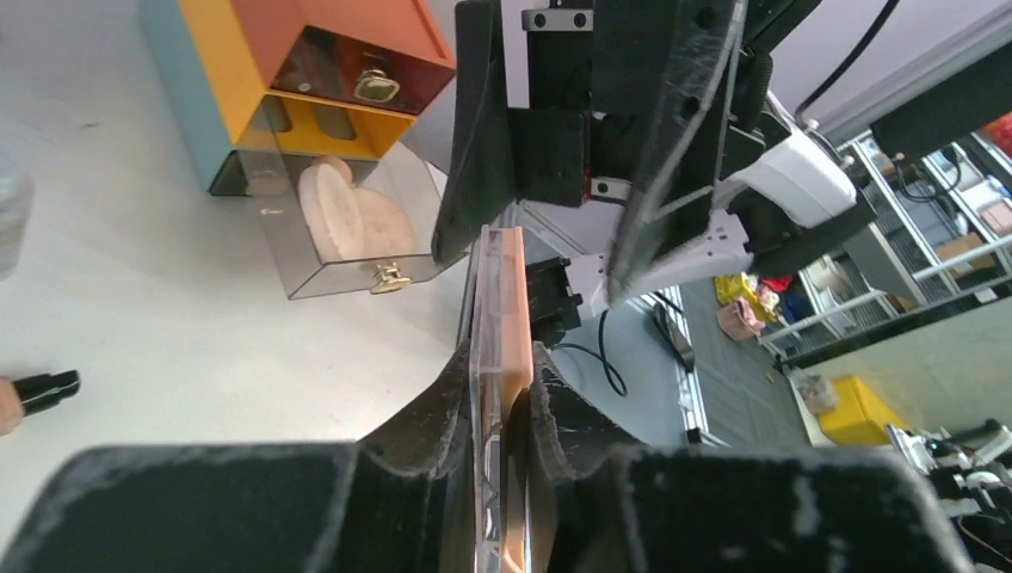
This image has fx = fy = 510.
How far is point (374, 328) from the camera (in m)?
0.552
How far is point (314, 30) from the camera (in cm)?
36.8
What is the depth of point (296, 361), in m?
0.474
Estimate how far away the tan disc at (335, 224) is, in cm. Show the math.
Actual size ≈ 7.9 cm
Edges: (316, 165), (347, 259)
Size in pixels = √((347 − 316)² + (259 − 165)²) = 99 px
Distance from the camera = focal length × actual size ÷ size in pixels = 510 × 7.9 ÷ 99 = 40.7 cm
